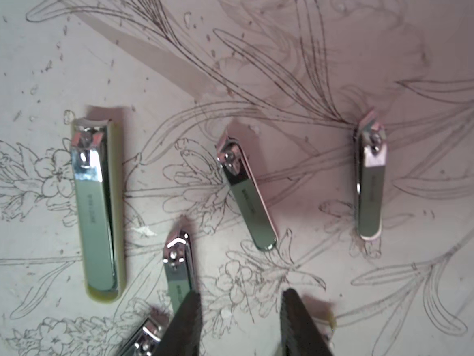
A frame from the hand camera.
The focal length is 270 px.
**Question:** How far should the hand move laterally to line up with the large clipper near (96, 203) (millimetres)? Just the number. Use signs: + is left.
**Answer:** 66

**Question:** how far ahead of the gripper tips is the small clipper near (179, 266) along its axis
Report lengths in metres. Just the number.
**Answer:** 0.030

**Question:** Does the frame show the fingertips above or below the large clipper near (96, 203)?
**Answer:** below

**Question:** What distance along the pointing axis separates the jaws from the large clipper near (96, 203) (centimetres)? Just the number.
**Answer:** 3.7

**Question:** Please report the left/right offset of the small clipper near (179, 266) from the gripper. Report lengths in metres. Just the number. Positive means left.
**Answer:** 0.030

